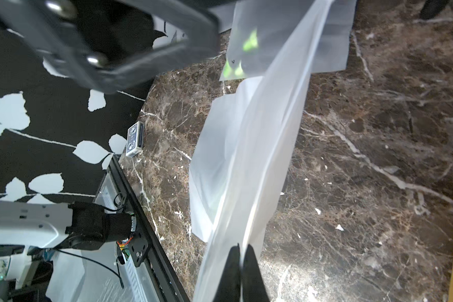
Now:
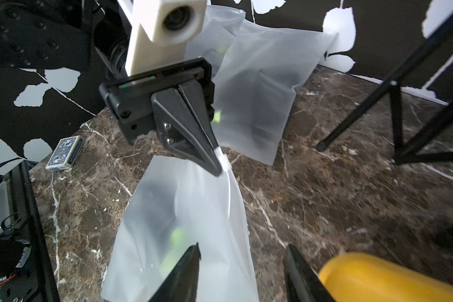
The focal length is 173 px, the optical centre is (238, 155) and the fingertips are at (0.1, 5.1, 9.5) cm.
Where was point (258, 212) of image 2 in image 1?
[334, 139]
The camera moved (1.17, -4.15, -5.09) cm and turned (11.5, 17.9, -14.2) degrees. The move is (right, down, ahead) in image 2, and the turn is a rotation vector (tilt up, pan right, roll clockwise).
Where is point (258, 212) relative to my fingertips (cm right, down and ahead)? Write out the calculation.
Same point in image 1: (334, 139)
Lens distortion: small, but non-square pixels can throw off triangulation
Estimated depth ~ 30.5 cm
Right of the camera ~ 3.5 cm
Down from the camera ~ 9.4 cm
Offset = (right, down, depth) - fingertips = (3.5, 9.4, 30.5) - (0.1, 5.1, 9.5) = (3.4, 4.3, 21.0) cm
Is that point where the fingertips would close? no
